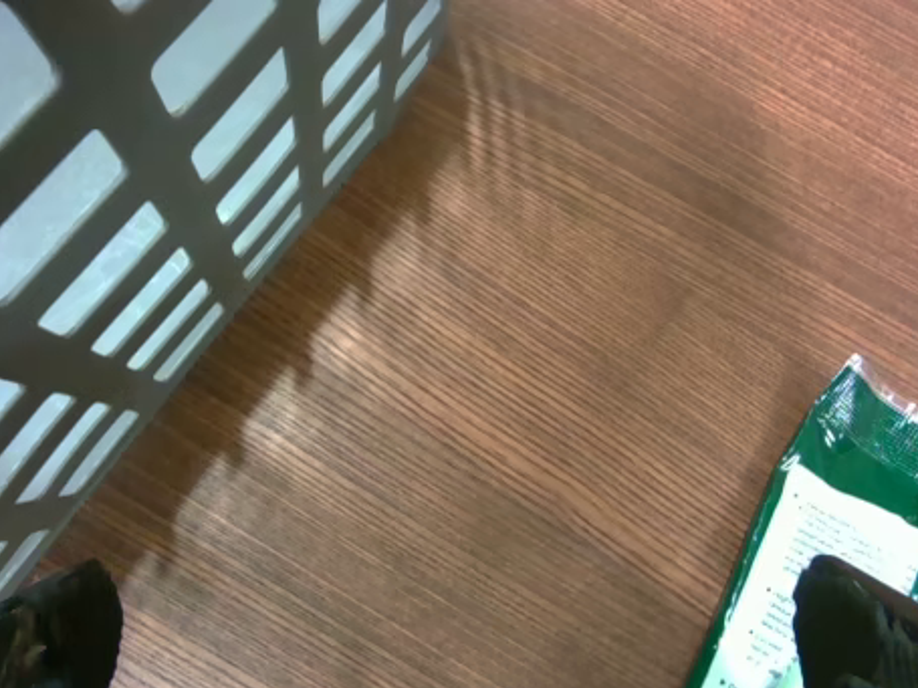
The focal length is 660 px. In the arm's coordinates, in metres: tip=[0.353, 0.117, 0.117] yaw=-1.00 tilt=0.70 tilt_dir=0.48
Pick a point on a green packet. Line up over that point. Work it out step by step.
Green packet: pixel (892, 495)
Where the gripper would land: (428, 557)
Gap right in the picture ≈ 0.164 m
Gap up in the picture ≈ 0.023 m
Picture right, in the arm's axes = (cos(yaw), sin(yaw)) = (cos(-1.00), sin(-1.00)) = (0.540, -0.841)
Picture up, in the arm's axes = (-sin(yaw), cos(yaw)) = (0.841, 0.540)
Move = gap right · picture right + gap up · picture up = 0.164 · (0.540, -0.841) + 0.023 · (0.841, 0.540) = (0.108, -0.126) m
New position = tip + move = (0.353, 0.117) + (0.108, -0.126) = (0.461, -0.009) m
Distance to move = √(0.108² + (-0.126)²) = 0.166 m
Lined up already (within 0.02 m)? 0.166 ≥ 0.02, so no
